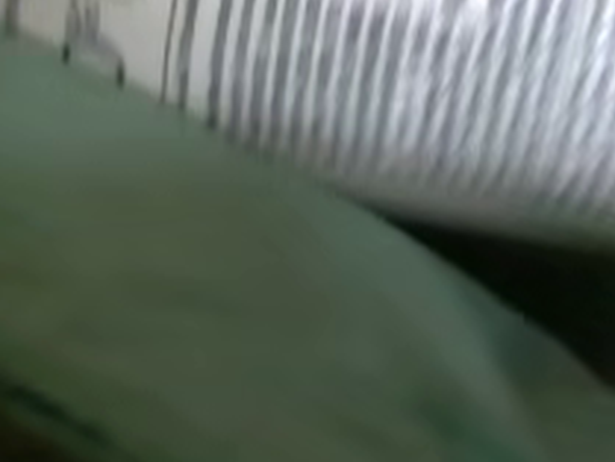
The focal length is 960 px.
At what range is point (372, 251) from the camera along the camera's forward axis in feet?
0.291

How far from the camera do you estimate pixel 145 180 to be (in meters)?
0.086

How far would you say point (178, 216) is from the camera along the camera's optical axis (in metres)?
0.086

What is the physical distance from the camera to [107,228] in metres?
0.085

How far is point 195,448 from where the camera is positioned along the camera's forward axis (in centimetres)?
8.6

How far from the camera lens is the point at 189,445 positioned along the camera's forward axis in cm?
8.6

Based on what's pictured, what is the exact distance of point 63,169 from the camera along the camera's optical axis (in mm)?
85

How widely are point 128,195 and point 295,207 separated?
15mm

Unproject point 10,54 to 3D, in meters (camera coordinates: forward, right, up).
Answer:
(0.086, -0.026, 0.016)

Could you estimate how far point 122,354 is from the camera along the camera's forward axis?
0.282 feet

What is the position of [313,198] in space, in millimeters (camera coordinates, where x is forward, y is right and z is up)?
(88, 1, 3)

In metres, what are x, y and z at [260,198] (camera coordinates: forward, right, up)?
(0.087, -0.004, 0.003)

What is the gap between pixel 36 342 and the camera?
0.282ft
